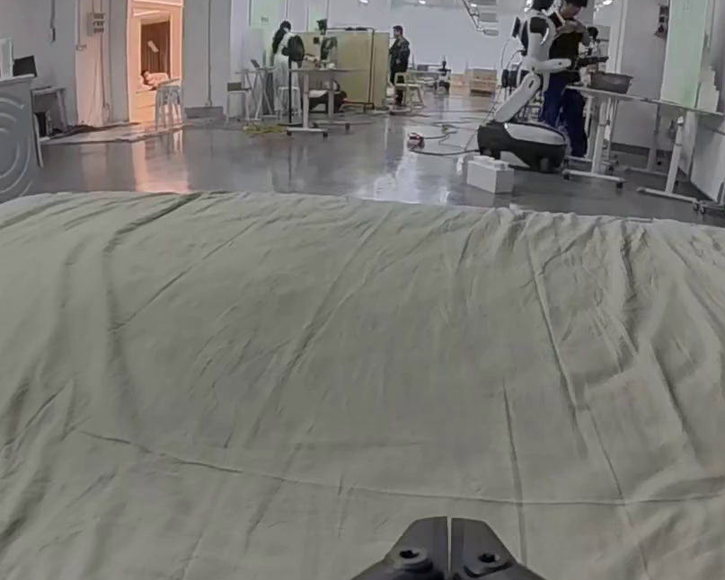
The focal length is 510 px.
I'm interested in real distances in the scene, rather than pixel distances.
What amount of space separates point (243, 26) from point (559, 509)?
763.2cm

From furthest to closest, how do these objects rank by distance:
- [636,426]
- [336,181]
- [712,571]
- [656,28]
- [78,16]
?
[78,16] > [656,28] > [336,181] > [636,426] > [712,571]

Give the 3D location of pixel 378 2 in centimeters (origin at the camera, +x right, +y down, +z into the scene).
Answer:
(9.5, -414.9, 665.7)

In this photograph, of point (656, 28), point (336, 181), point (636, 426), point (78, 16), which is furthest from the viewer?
point (78, 16)

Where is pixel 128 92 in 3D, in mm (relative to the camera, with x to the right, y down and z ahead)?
(-3601, -2914, 6897)

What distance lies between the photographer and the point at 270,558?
11.07 inches

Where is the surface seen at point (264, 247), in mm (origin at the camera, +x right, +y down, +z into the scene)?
(-151, -65, 777)

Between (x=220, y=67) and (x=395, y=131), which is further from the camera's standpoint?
(x=220, y=67)

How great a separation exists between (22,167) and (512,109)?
11.314 ft

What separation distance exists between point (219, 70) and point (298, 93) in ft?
4.804

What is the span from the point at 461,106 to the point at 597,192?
3.593 metres

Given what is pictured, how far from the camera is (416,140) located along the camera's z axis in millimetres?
4891

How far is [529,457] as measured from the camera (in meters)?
0.356

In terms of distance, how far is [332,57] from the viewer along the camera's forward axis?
6642 mm

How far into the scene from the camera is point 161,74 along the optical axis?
7.068 m

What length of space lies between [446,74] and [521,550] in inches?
276.86

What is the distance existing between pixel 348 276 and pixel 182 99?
287.77 inches

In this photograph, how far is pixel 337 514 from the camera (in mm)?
314

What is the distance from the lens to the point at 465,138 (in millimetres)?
5153

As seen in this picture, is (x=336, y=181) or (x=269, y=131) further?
(x=269, y=131)

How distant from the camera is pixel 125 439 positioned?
14.81 inches

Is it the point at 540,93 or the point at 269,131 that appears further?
the point at 269,131

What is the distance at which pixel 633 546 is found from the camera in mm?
268
